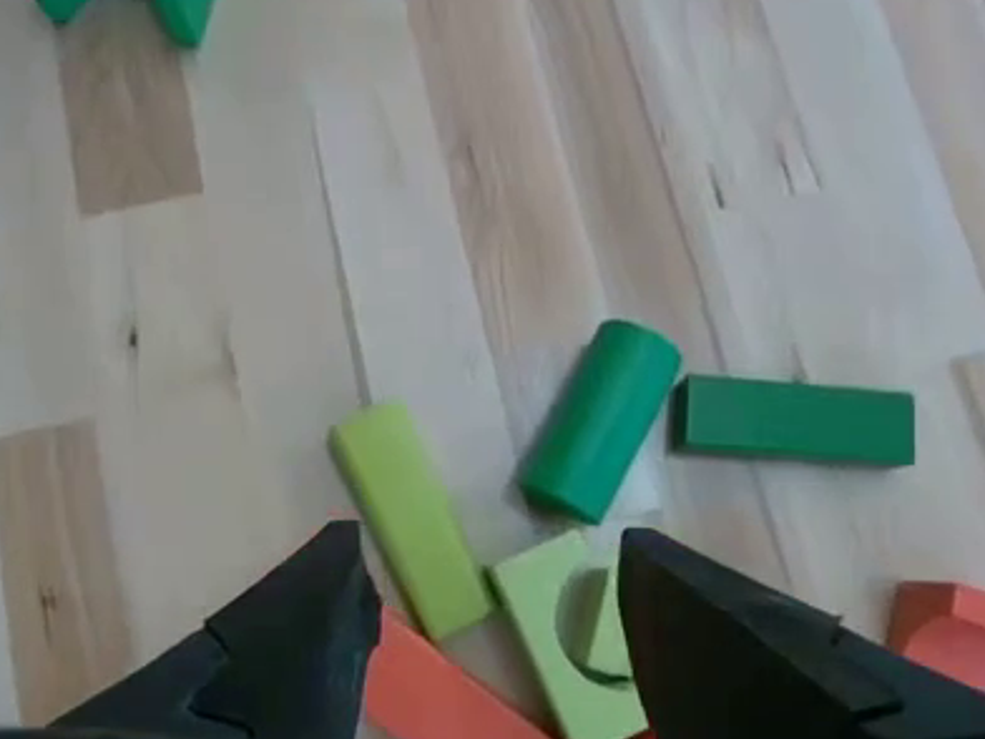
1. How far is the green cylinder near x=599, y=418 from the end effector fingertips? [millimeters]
Roughly 148 mm.
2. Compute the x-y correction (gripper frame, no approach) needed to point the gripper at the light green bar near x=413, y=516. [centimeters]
The gripper should go 1.5 cm to the left and 6.5 cm down.
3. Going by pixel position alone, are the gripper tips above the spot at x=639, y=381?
No.
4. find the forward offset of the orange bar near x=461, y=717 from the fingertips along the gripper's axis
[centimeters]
Looks like 10.3 cm.
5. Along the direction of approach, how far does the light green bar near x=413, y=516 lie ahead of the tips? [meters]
The light green bar near x=413, y=516 is 0.135 m ahead.
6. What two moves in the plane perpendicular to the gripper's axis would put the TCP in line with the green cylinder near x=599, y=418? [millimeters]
The alignment correction needed for the green cylinder near x=599, y=418 in gripper coordinates is 42 mm to the right and 33 mm down.
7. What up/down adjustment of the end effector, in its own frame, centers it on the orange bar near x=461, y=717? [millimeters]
For the arm to point straight at the orange bar near x=461, y=717, its up/down shift in the gripper's frame is 117 mm down.
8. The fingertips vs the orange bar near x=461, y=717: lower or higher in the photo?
The fingertips are higher in the photo.
